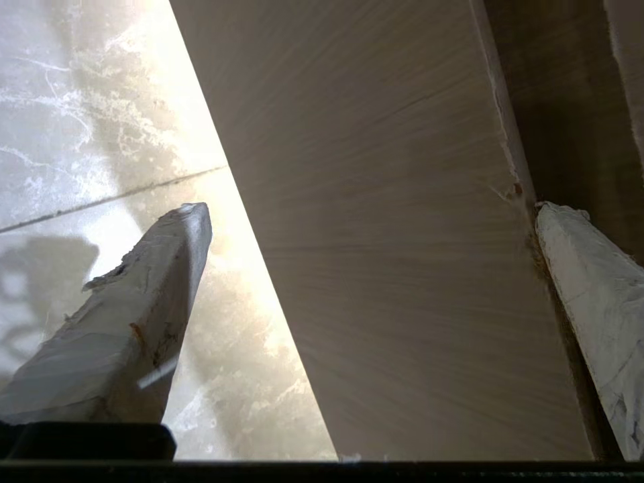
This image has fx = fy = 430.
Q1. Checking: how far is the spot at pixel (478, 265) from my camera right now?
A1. 13.9 cm.

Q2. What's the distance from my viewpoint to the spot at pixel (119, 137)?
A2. 51.1 cm.

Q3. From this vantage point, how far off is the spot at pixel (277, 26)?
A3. 19.7 cm.

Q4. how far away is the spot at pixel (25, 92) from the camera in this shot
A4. 47.2 cm.

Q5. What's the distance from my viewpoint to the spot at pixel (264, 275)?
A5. 58.7 cm.

